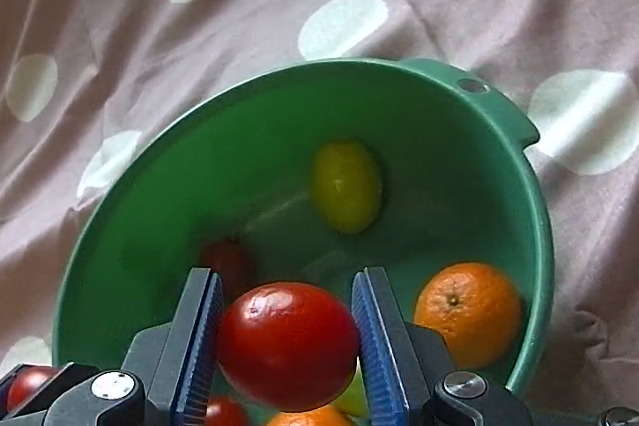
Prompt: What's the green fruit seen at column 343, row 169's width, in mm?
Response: 35 millimeters

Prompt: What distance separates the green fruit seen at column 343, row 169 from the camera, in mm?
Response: 258 millimeters

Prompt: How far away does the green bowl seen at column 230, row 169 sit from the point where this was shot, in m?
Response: 0.281 meters

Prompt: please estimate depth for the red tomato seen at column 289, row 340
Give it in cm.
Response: 10.2 centimeters

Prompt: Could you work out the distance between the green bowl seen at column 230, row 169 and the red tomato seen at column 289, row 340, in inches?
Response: 7.2 inches

